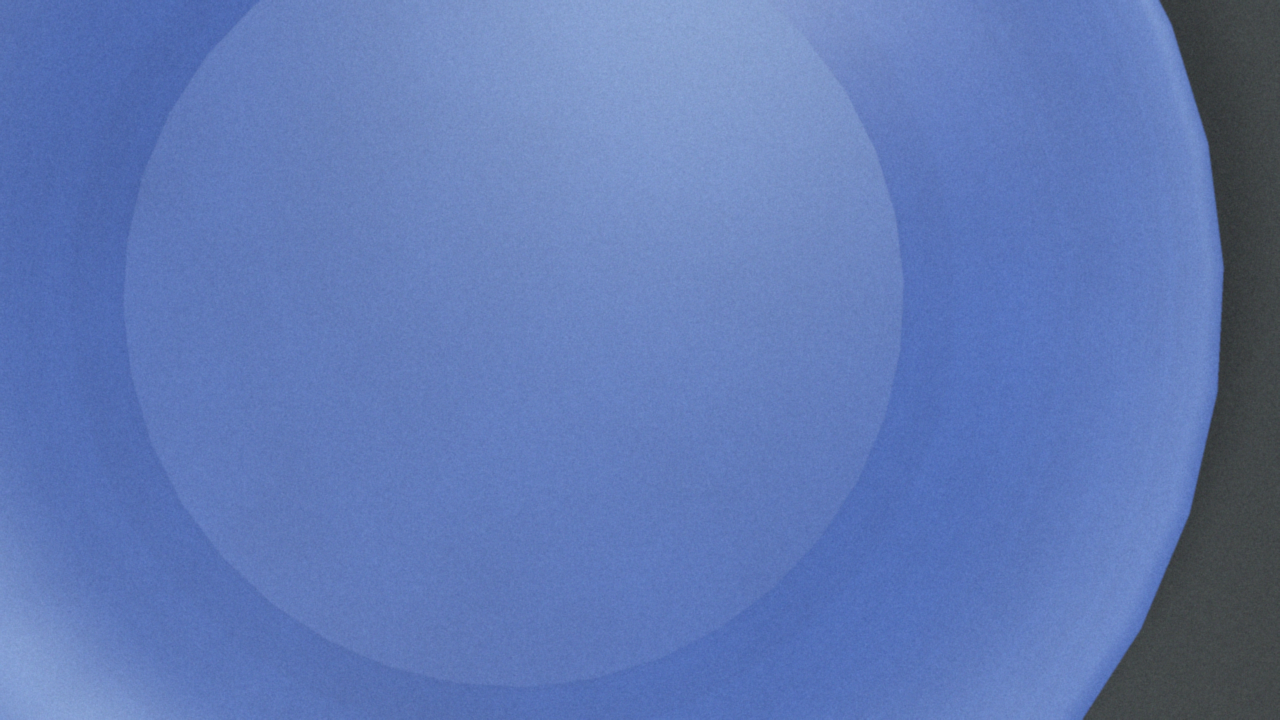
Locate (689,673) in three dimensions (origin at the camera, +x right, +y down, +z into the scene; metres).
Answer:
(0.007, 0.046, 0.351)

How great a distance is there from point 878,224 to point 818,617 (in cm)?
5.9

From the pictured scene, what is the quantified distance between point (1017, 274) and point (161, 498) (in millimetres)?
131

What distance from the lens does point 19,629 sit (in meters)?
0.34

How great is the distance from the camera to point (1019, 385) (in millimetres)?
347

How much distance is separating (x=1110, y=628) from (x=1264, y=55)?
3.59 inches

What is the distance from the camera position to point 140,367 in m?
0.35

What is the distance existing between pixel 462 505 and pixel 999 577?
8.0 centimetres

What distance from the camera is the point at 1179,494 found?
1.108 ft

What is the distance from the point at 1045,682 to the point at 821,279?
6.8 cm

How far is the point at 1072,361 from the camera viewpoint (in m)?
0.34

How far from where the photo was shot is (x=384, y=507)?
35.3 cm

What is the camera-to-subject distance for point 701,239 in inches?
13.94

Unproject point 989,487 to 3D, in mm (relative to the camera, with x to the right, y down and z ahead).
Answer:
(51, 19, 347)

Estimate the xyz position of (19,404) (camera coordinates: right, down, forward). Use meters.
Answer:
(-0.091, 0.007, 0.348)

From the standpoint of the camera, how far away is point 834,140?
0.35 metres

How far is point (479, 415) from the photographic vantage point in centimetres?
35.4

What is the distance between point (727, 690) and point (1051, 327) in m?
0.07
